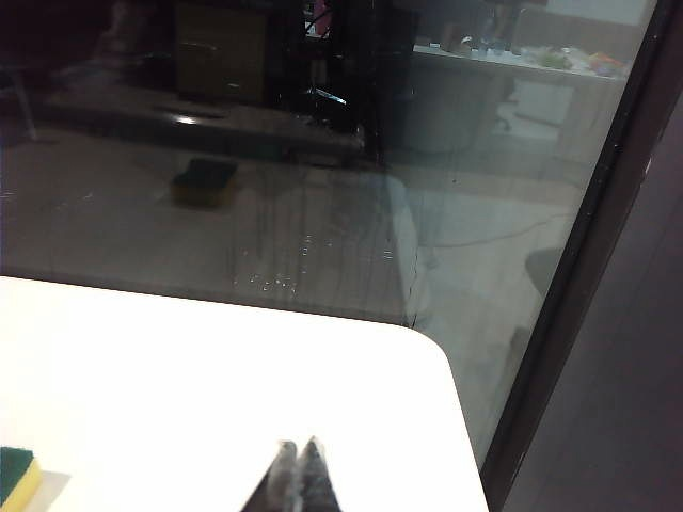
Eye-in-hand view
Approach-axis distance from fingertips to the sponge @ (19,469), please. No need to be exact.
Something like 10 cm.
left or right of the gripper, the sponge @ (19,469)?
Left, as far as I can tell.
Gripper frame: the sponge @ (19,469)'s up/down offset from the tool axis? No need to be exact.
17 cm down relative to the gripper axis.
